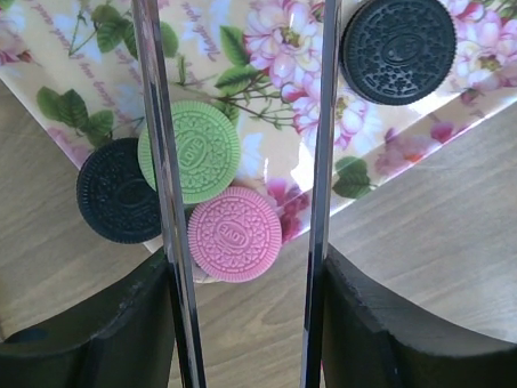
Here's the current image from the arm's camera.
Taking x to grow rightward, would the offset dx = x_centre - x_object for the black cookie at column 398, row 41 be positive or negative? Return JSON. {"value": "negative"}
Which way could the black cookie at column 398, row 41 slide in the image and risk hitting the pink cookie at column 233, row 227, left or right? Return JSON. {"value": "left"}
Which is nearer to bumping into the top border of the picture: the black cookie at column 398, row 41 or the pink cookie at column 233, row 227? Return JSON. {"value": "the black cookie"}
